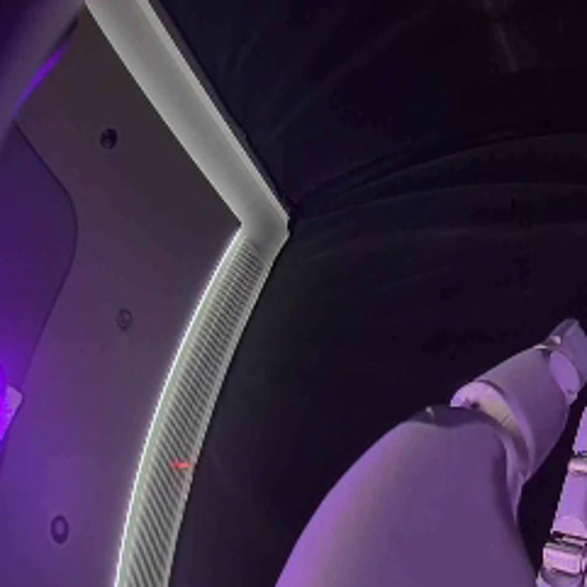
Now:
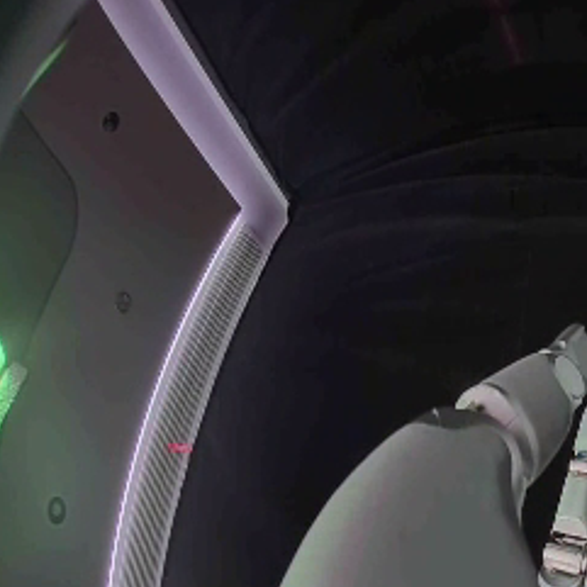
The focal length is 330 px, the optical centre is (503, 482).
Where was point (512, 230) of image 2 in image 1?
[514, 238]
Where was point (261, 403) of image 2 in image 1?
[264, 419]
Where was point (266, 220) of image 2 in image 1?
[267, 235]
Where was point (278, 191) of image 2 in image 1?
[278, 205]
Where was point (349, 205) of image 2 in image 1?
[349, 218]
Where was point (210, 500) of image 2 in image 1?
[214, 518]
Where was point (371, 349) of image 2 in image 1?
[373, 364]
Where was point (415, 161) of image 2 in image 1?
[414, 172]
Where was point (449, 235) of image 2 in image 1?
[450, 245]
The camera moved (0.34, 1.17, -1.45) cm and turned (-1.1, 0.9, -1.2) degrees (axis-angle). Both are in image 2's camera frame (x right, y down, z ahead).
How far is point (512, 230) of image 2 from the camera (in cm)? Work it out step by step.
Same point in image 1: (514, 238)
Lens distortion: too large to triangulate
Depth by eye ≈ 77.0 cm
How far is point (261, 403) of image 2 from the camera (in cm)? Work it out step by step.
Same point in image 1: (264, 419)
Lens distortion: too large to triangulate
Depth by eye ≈ 86.1 cm
